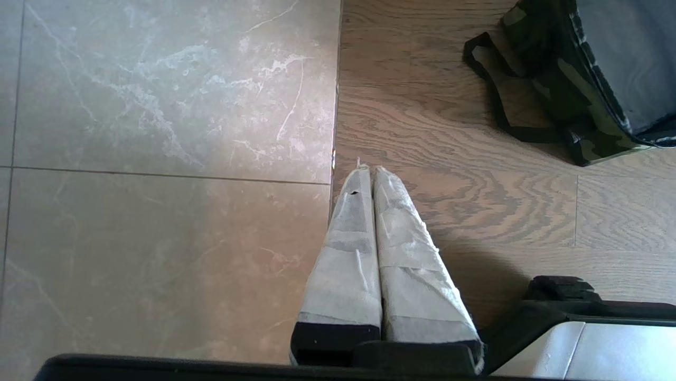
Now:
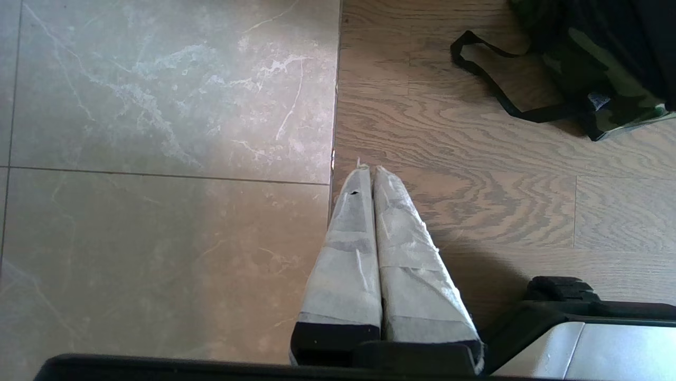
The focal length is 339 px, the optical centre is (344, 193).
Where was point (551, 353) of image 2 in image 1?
[551, 353]
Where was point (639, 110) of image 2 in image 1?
moved
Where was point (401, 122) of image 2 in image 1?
[402, 122]
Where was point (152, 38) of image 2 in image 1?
[153, 39]
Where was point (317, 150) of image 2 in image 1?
[318, 150]
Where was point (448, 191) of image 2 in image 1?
[449, 190]
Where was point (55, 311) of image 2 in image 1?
[57, 311]
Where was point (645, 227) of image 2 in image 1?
[646, 227]
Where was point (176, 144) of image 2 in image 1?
[177, 144]
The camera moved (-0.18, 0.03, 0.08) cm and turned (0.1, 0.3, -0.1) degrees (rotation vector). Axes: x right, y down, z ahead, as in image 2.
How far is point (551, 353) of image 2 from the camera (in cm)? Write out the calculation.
In image 1: (551, 353)
Lens distortion: small
Corrected for the turn = (551, 353) rotated by (-0.1, -0.3, 0.1) degrees = (548, 354)
Disparity in x = 548 - 551 = -3 px, too small to triangulate
Estimated depth ~ 34.4 cm
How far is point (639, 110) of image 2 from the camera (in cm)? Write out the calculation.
In image 1: it moved, so can't triangulate
Estimated depth ~ 43.3 cm
